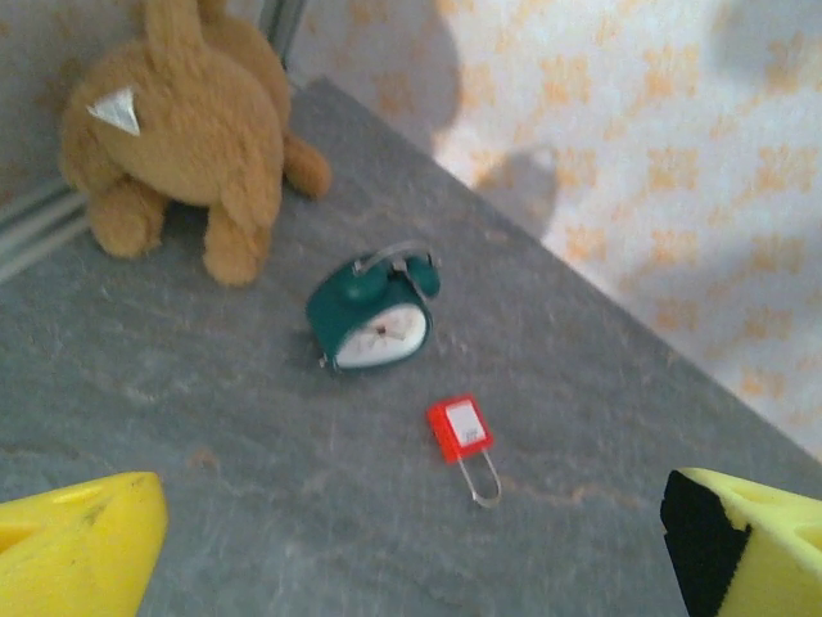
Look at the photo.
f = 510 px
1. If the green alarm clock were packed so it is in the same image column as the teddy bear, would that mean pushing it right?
No.
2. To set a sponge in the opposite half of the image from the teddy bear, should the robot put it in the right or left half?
Right.
